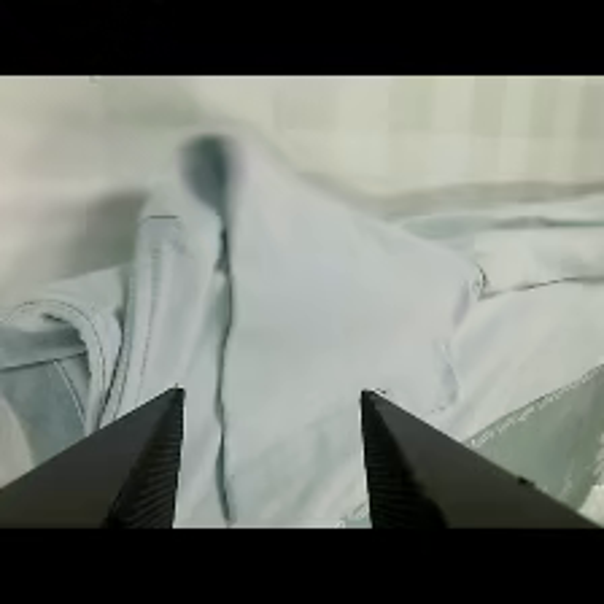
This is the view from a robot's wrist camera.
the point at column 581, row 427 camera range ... 60.7 cm
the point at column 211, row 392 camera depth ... 27.2 cm
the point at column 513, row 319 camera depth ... 45.6 cm
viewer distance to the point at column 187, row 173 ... 24.4 cm
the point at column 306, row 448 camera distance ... 32.4 cm
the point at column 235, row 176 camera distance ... 25.7 cm
